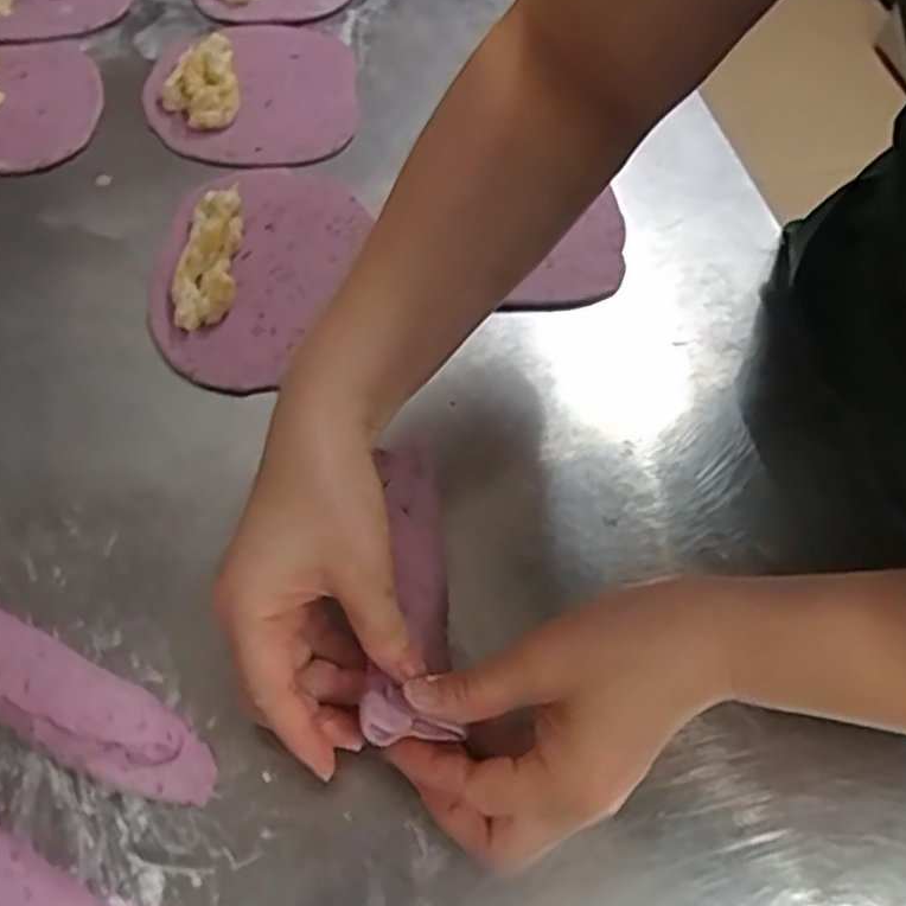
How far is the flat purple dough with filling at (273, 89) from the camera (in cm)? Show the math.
Edge pixels: (142, 96), (357, 96)
Actual size ≈ 14.8 cm
Apparent size = 357 − 142 = 215 px
Focal length ≈ 830 px
Depth = focal length × actual size / apparent size = 830 × 14.8 / 215 = 57.1 cm
